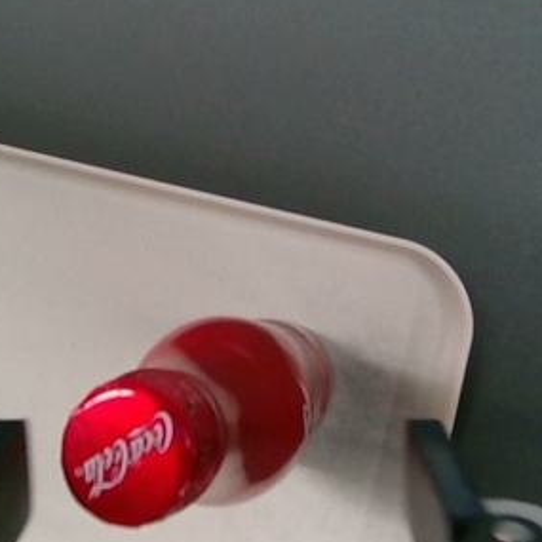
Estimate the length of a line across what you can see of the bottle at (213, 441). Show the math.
Actual size ≈ 4.6 cm
Endpoints: (147, 352), (254, 496)
Size in the image = √((254 - 147)² + (496 - 352)²) = 179 px
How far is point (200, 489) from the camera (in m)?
0.140
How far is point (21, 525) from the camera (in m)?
0.136
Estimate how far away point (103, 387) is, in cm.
13.9
